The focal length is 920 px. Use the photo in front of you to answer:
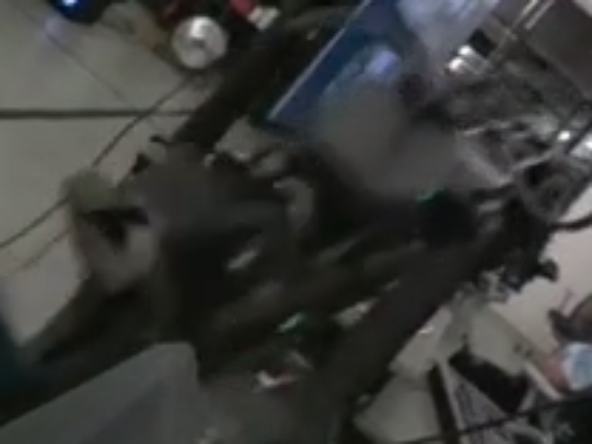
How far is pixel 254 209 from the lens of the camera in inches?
15.26

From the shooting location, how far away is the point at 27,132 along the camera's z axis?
167.05 inches

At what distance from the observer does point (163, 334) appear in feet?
1.355

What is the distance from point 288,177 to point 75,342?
0.392ft

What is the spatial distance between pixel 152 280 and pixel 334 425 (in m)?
0.368

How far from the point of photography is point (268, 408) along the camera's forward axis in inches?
29.13

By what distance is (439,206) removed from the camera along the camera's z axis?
1.318 ft

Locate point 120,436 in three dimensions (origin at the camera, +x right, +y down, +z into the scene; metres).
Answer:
(-0.016, 0.020, 0.089)

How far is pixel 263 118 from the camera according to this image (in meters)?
1.196

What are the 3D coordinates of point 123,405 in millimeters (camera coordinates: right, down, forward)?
(-16, 17, 90)

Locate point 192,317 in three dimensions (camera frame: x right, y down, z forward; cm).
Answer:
(-4.3, 4.1, 40.7)

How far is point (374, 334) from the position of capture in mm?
732

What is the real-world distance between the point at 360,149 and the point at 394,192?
0.080 ft

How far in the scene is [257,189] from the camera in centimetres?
39.5

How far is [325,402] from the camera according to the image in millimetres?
736
